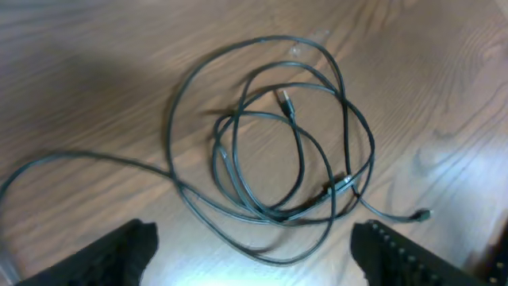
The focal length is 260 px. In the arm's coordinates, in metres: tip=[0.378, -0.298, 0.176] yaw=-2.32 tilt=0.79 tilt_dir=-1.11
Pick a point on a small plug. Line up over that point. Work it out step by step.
Small plug: pixel (284, 102)
Where the gripper would land: (192, 221)
Offset right in the image ~ 0.097 m
Offset up in the image ~ 0.138 m
Image right, in the arm's axes = (cos(yaw), sin(yaw)) = (cos(-2.32), sin(-2.32)) = (-0.681, -0.732)
Image up, in the arm's axes = (-sin(yaw), cos(yaw)) = (0.732, -0.681)
Move = offset right * image right + offset up * image up = 0.097 * (-0.681, -0.732) + 0.138 * (0.732, -0.681) = (0.035, -0.165) m
Target = tip + move = (0.378, -0.298) + (0.035, -0.165) = (0.413, -0.463) m
Length of the move = sqrt(0.035**2 + (-0.165)**2) = 0.169 m
Lined up already (within 0.02 m)? 0.169 >= 0.02, so no
